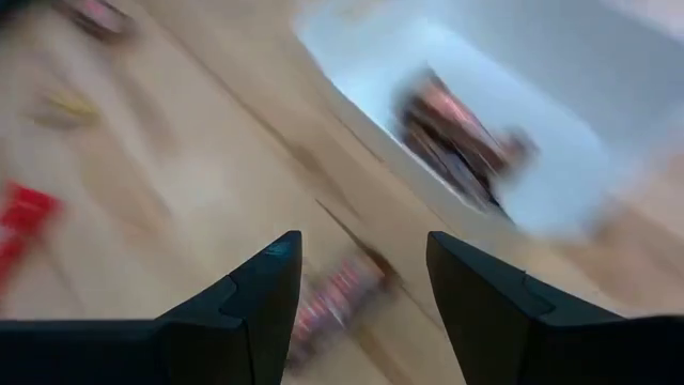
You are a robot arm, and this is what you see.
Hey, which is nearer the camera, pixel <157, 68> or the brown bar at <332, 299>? brown bar at <332, 299>
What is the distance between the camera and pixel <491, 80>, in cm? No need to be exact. 27
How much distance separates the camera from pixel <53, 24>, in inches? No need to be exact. 15
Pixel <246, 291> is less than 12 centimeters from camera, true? Yes.
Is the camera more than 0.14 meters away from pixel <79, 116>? Yes.
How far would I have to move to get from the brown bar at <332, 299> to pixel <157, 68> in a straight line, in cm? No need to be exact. 28
